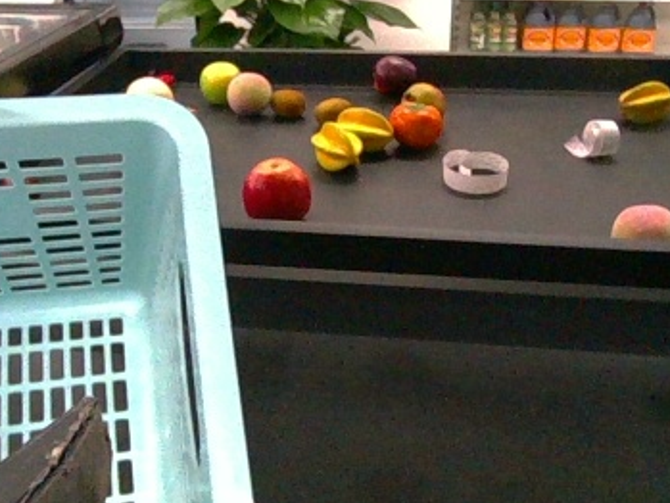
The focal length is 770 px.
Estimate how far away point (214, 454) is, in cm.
32.0
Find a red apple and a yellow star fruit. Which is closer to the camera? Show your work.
Red apple: at (275, 187), depth ≈ 103.4 cm
Yellow star fruit: at (340, 146), depth ≈ 120.3 cm
Compare the depths: 103.4 < 120.3
Answer: red apple
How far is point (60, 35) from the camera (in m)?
1.41
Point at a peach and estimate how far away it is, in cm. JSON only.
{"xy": [646, 223], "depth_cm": 95.1}
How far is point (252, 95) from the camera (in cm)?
138.5
